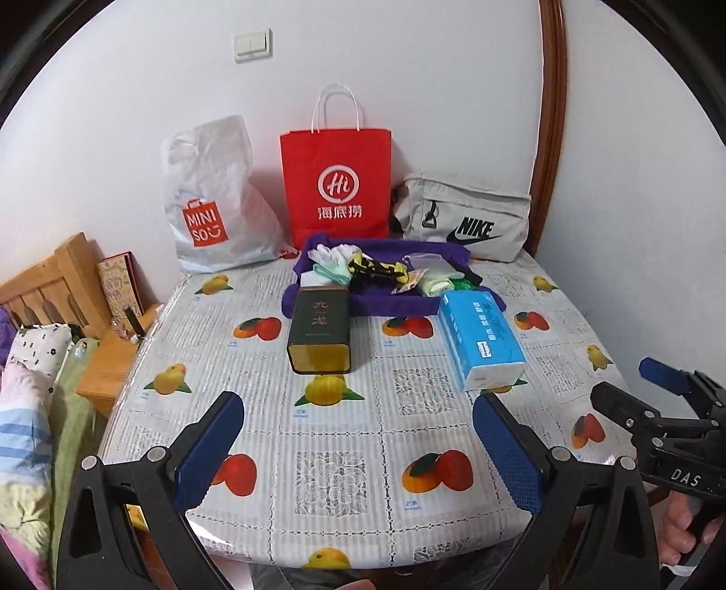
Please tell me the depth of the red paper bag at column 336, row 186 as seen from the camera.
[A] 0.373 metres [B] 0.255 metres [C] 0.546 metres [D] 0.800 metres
[C]
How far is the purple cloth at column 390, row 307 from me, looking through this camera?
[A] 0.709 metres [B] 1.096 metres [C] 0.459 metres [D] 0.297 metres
[C]
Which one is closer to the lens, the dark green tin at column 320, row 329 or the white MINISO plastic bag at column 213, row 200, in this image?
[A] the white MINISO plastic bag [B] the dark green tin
[B]
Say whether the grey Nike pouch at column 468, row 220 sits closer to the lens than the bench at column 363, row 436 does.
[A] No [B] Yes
[A]
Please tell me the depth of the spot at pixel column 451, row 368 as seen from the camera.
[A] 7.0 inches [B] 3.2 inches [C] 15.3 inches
[C]
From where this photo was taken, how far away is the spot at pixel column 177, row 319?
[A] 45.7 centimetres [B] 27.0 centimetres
[A]
